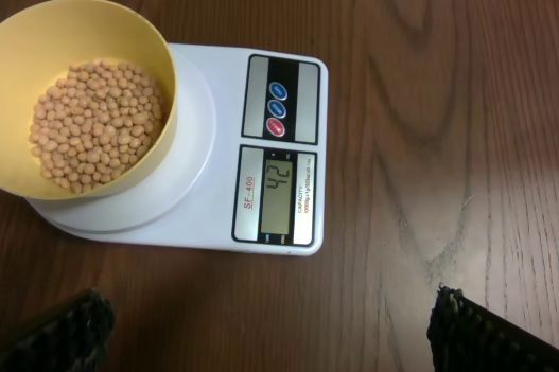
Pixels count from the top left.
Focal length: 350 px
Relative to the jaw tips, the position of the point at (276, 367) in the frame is lower.
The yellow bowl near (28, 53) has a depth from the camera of 8.2 in.
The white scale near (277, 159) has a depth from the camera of 9.7 in.
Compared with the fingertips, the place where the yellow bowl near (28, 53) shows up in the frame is higher.
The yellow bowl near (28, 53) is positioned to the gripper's left.
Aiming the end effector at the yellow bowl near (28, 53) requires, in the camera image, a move up.
